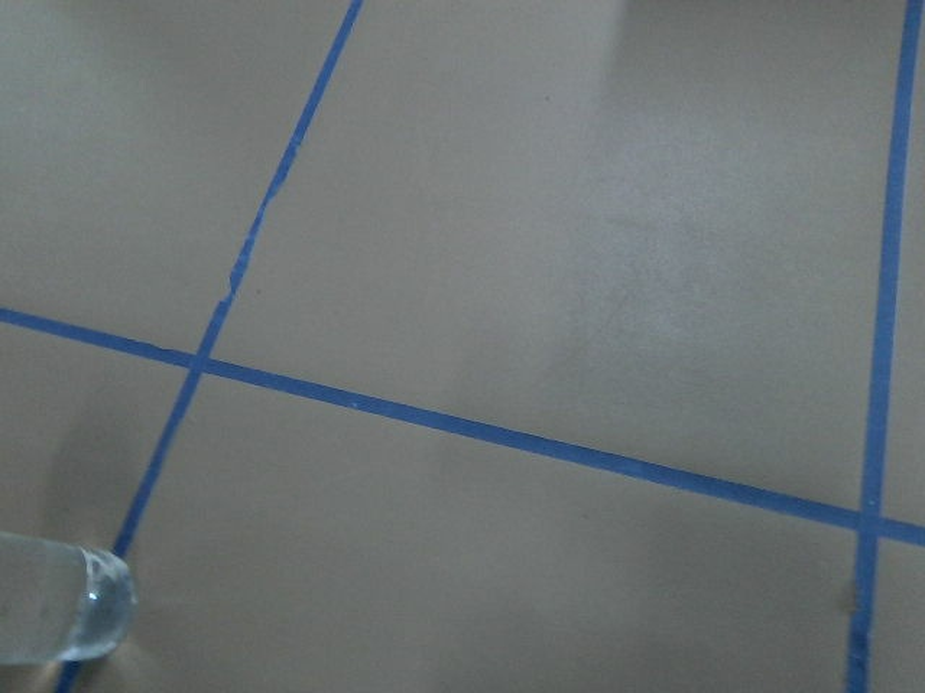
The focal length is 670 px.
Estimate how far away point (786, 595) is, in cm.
34.0
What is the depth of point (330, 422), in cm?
41.0
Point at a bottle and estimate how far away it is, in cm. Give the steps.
Pixel: (68, 599)
Opposite edges: (68, 545), (68, 659)
Size in the image = 659 − 545 = 114 px
Real size ≈ 5.9 cm
Depth = focal length × real size / size in the image = 670 × 5.9 / 114 = 34.7 cm
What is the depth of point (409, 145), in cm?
47.6
